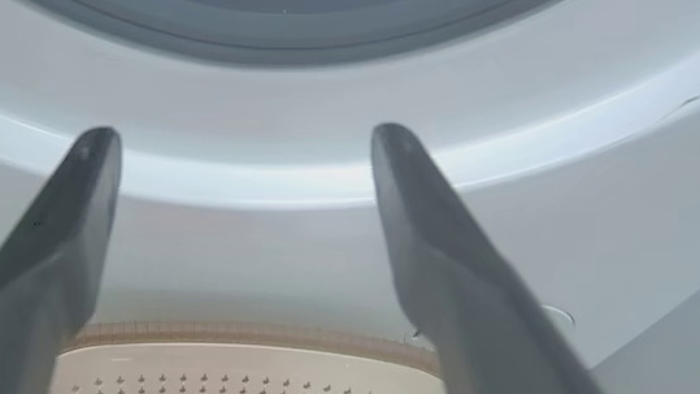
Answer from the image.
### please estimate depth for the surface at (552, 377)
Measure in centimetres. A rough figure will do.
7 centimetres

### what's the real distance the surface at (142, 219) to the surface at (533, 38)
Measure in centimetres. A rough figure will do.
21 centimetres

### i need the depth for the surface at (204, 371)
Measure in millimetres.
387 millimetres

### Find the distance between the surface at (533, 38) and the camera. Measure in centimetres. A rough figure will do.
28 centimetres

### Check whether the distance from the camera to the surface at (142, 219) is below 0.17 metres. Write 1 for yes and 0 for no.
0

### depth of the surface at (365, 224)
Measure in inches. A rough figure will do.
13 inches

